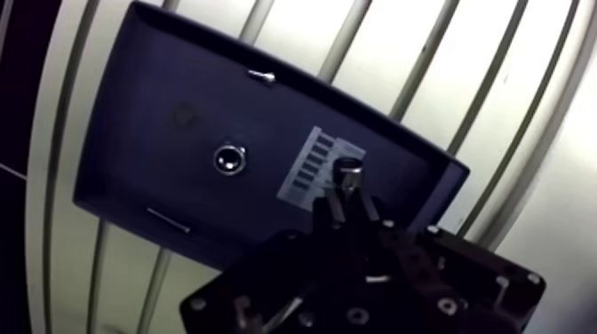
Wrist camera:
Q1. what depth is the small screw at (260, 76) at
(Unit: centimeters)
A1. 18.0

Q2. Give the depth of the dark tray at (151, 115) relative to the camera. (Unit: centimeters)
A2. 18.8

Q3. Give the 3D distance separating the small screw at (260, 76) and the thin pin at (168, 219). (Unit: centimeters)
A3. 10.8

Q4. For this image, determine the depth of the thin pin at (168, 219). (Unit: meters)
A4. 0.210

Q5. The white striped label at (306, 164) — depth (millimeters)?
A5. 203

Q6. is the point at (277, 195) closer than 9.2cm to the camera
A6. No

